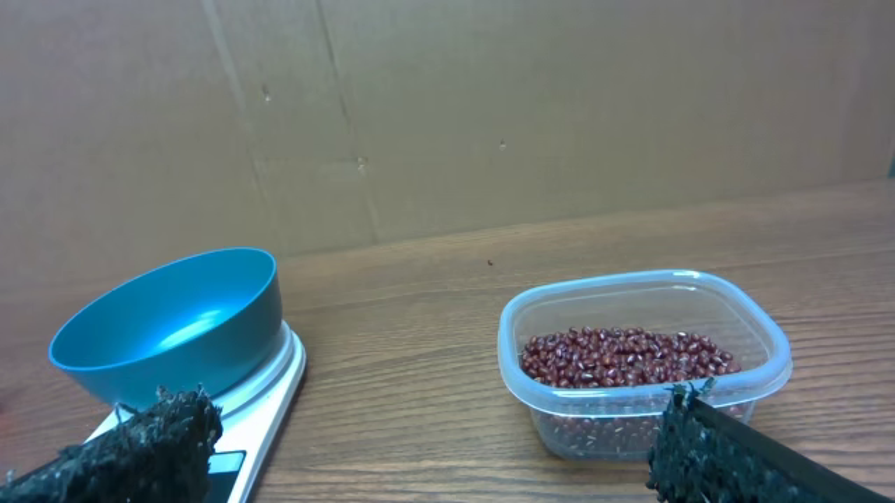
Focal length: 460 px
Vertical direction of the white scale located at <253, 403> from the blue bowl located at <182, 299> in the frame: down
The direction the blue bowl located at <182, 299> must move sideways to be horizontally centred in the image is right.
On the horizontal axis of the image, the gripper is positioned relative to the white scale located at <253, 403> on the right.
